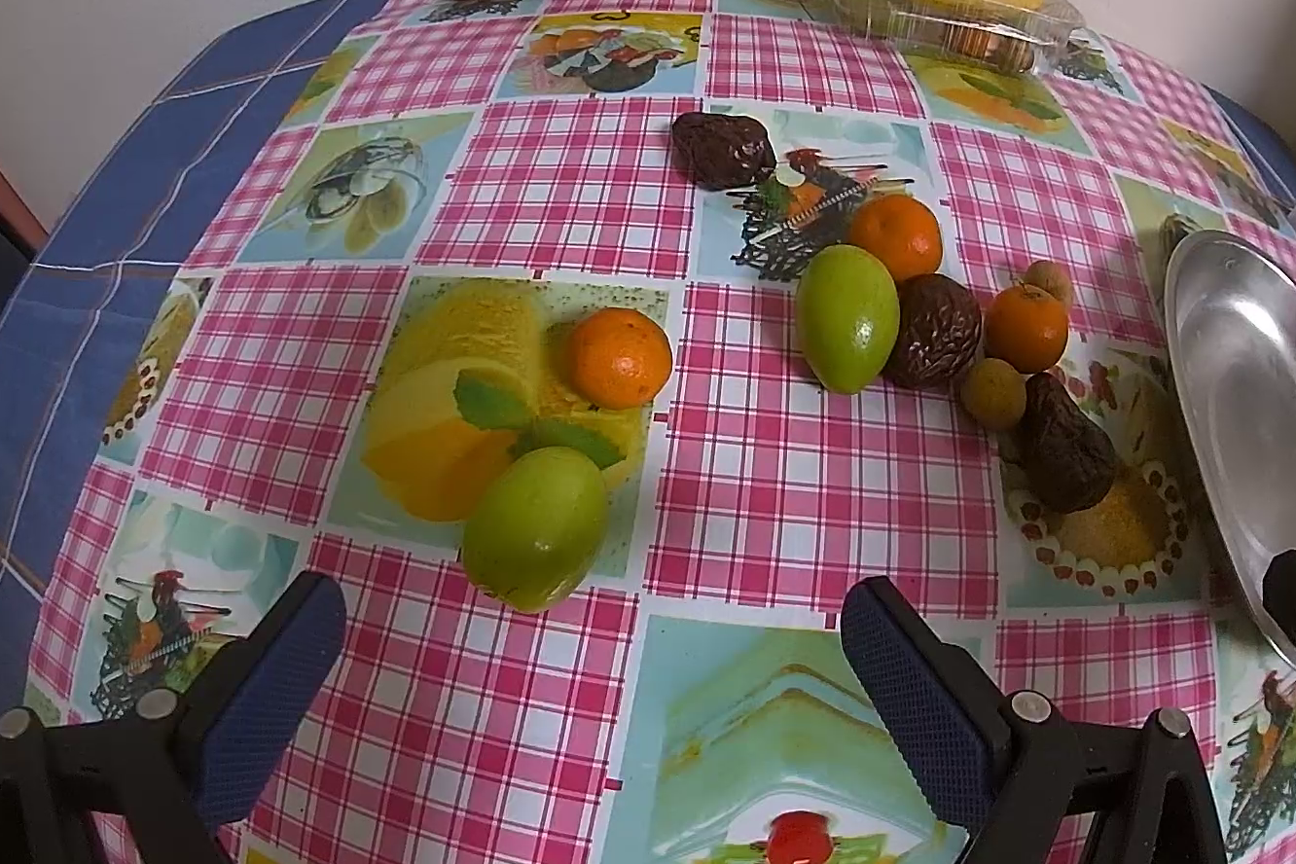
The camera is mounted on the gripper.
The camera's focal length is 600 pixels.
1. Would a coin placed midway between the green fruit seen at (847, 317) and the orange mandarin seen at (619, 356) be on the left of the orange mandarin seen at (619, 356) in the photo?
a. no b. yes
a
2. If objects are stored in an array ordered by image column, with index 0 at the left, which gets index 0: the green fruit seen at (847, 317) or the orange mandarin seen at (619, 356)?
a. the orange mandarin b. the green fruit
a
